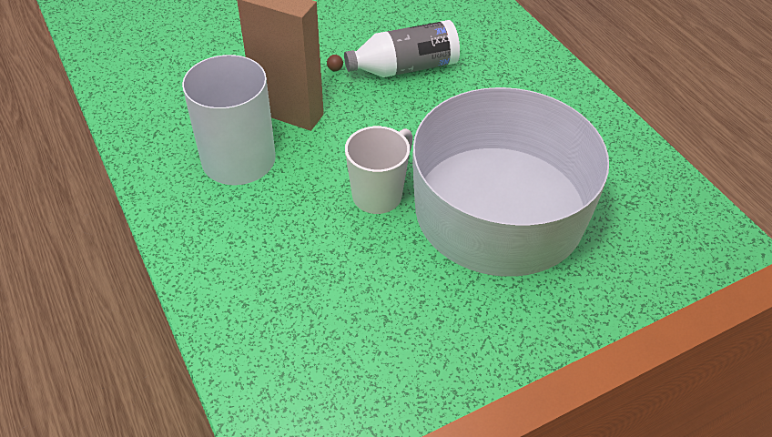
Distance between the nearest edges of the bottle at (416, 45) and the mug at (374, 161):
16.6 cm
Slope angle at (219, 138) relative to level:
90°
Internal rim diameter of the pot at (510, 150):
23.3 cm
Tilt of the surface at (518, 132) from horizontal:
85°
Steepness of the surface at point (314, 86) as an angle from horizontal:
90°
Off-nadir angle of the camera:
41°
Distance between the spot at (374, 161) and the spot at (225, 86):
22.5 cm
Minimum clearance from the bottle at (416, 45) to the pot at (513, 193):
16.3 cm
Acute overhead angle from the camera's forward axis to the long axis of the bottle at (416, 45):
71°
